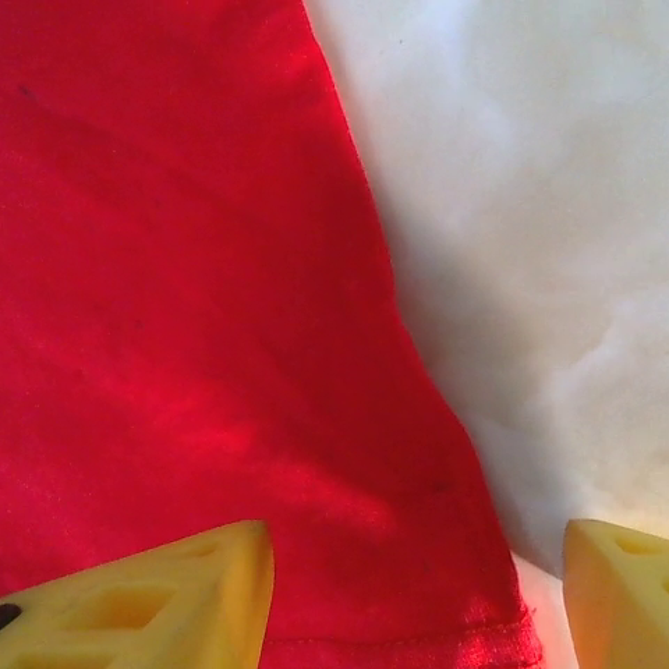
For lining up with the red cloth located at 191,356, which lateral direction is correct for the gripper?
left

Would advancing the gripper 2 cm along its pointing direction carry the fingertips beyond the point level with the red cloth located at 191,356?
no

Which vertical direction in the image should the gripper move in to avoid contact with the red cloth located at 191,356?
down

